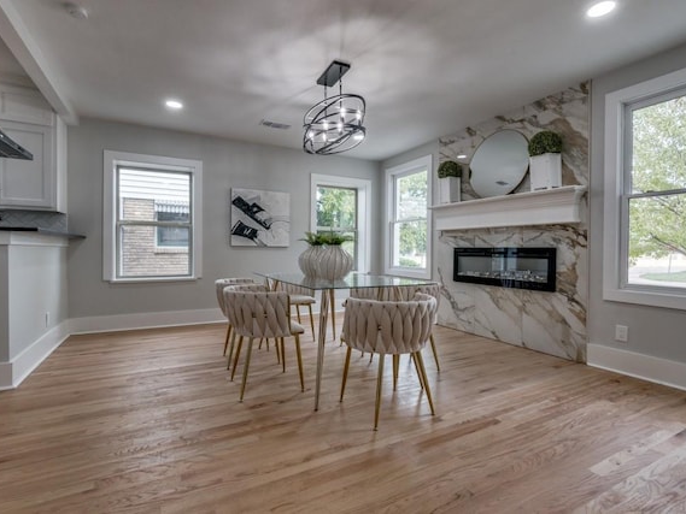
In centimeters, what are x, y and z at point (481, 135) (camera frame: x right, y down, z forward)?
(164, -144, 415)

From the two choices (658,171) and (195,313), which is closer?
(658,171)

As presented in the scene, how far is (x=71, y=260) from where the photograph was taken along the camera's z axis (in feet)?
13.6

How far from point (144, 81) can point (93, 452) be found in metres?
2.99

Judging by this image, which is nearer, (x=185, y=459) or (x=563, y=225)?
(x=185, y=459)

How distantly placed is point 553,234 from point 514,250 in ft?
1.48

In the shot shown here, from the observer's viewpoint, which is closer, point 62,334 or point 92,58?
point 92,58

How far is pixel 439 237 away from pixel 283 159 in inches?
99.4

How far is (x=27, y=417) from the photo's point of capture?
2127 millimetres

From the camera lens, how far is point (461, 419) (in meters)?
2.09

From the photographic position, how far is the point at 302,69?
2.95 metres

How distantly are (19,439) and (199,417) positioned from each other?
34.2 inches

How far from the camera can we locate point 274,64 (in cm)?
289

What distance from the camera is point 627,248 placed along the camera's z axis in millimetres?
2905

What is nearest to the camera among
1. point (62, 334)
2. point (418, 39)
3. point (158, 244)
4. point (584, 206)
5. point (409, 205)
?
point (418, 39)

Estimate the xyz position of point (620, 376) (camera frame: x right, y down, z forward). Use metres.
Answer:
(2.25, 0.97, 2.82)

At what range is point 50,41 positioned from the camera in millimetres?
2615

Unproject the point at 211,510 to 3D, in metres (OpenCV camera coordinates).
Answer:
(-0.50, 0.98, 1.37)

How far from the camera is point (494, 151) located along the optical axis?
3963 mm

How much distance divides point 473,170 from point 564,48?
1683mm

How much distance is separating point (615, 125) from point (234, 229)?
434 centimetres

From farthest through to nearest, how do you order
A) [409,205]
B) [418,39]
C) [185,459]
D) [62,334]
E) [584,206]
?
1. [409,205]
2. [62,334]
3. [584,206]
4. [418,39]
5. [185,459]

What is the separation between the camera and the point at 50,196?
3721mm
